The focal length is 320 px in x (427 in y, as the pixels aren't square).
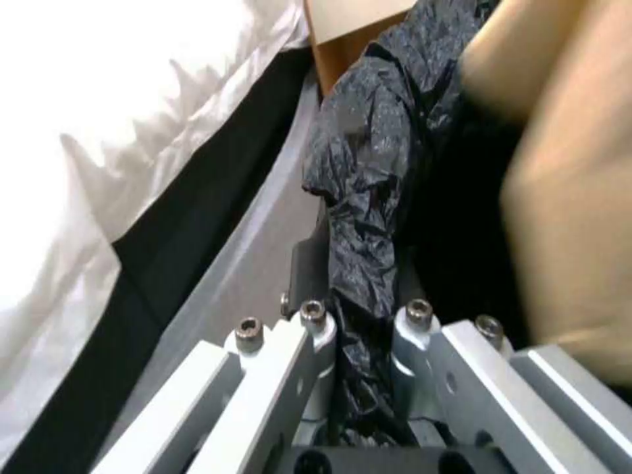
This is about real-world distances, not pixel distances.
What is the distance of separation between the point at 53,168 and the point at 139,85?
13.3cm

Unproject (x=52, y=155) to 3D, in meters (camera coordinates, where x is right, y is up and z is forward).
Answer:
(-0.216, 0.051, 0.262)

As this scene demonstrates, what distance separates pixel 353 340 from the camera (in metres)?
0.101

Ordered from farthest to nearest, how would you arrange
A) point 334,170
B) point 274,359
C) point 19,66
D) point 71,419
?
point 71,419 → point 19,66 → point 334,170 → point 274,359

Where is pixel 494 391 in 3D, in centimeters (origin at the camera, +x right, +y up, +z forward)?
(3.8, -2.4, 6.7)

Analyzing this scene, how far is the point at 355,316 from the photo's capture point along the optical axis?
10.2cm

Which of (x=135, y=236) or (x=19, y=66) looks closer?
(x=19, y=66)

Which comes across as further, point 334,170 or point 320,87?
point 320,87

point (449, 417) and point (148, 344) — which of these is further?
point (148, 344)

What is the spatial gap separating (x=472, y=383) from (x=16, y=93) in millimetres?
340

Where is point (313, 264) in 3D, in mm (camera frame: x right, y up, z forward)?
(-1, -7, 117)

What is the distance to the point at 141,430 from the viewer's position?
6.5 centimetres

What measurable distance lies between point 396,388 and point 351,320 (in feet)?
0.067

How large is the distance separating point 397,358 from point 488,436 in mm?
30

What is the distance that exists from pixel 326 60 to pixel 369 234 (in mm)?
898

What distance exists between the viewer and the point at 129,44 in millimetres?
357

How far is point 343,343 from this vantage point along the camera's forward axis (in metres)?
0.101

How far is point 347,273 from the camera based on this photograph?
0.105m

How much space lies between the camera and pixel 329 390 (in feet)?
0.325

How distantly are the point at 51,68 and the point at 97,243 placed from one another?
4.75 inches

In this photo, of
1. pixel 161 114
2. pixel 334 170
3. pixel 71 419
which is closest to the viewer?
pixel 334 170

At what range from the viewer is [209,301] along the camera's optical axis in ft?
1.594

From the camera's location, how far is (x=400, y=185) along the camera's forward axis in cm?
11.8
